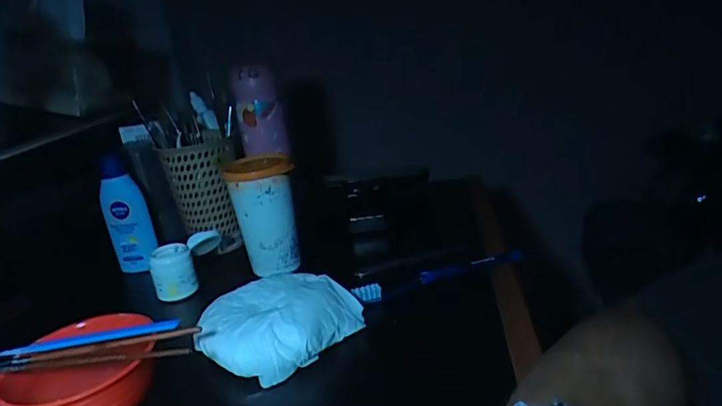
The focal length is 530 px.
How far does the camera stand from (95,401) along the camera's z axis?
0.37 m

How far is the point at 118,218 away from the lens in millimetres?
626

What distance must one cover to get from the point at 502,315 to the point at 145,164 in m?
0.46

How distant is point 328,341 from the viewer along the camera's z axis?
17.19 inches

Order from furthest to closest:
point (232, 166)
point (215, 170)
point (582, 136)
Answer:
point (582, 136), point (215, 170), point (232, 166)

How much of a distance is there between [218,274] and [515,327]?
34.2 centimetres

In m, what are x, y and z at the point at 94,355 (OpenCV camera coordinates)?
(-0.193, 0.111, 0.385)

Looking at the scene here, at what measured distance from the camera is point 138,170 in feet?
2.17

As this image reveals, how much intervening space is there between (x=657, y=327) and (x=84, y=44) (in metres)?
0.72

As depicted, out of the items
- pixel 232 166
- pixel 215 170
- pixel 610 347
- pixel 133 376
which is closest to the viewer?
pixel 610 347

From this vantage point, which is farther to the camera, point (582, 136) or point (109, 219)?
point (582, 136)

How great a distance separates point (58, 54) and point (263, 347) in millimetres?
507

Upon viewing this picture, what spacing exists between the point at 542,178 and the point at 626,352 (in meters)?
0.84

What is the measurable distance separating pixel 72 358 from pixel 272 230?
0.763 ft

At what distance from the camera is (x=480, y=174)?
966 mm

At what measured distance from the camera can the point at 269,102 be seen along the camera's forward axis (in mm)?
647

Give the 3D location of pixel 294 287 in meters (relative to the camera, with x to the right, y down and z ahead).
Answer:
(-0.059, 0.076, 0.473)

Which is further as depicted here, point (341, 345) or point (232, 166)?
point (232, 166)

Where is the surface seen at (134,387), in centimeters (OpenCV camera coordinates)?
(-16.2, 13.2, 37.8)

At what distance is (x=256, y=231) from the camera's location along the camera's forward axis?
0.57m

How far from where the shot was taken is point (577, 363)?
287 millimetres

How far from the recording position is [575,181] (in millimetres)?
1133

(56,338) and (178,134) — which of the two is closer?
(56,338)
